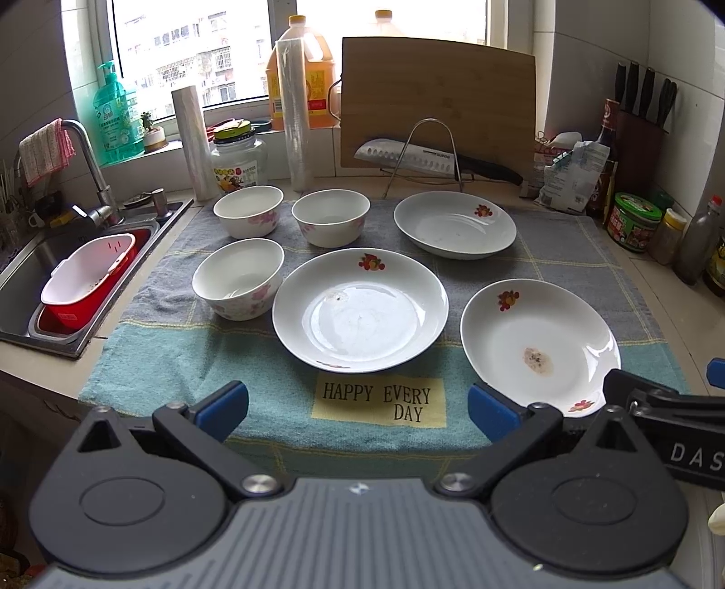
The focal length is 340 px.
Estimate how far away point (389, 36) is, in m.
0.452
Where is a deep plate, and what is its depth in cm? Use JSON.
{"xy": [456, 225], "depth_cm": 51.1}
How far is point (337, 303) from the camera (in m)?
0.407
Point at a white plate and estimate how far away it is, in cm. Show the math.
Pixel: (361, 309)
Opposite edges: (272, 310), (447, 310)
Size in the image = 447 - 272 = 175 px
Physical size: about 19.0 cm
Distance from the camera = focal length * physical size / size in the image = 340 * 19.0 / 175 = 36.9 cm
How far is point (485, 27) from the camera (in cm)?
54.8
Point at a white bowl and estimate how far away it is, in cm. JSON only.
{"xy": [240, 279], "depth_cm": 42.3}
